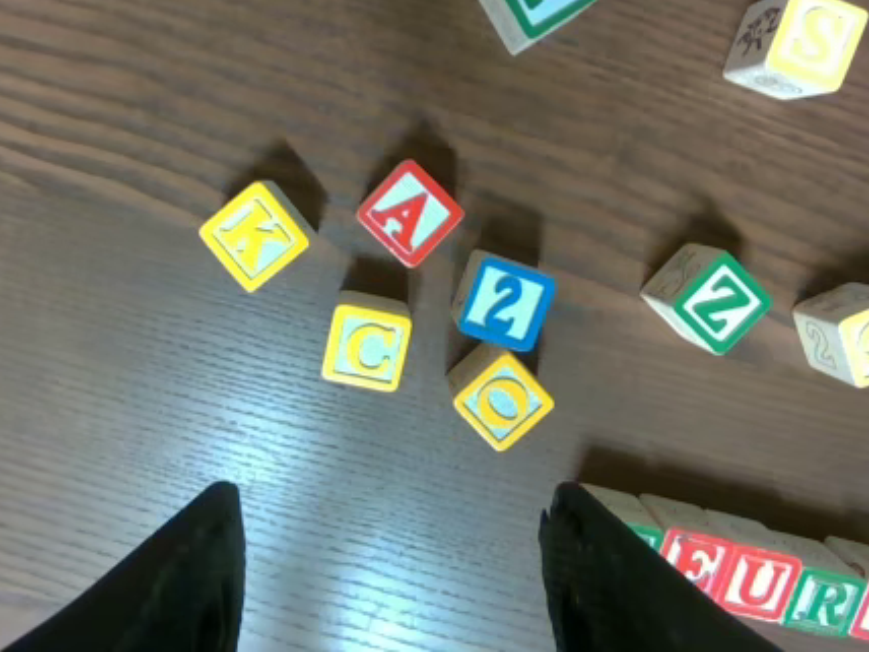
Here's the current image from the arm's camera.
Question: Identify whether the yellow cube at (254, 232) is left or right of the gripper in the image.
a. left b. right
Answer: a

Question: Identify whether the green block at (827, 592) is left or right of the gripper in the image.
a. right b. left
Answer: a

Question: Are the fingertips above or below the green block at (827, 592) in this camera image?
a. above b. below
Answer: a

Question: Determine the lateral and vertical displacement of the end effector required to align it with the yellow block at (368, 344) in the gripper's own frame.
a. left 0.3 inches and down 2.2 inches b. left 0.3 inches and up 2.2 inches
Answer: a

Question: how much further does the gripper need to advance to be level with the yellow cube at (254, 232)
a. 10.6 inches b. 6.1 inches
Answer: b

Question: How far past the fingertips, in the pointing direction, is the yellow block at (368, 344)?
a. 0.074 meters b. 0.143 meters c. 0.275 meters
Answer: b

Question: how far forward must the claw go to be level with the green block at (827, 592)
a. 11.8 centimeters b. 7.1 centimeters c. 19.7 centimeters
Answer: a

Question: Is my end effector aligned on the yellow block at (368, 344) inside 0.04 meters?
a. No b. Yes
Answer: a

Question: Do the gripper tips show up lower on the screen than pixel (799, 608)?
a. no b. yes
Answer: a

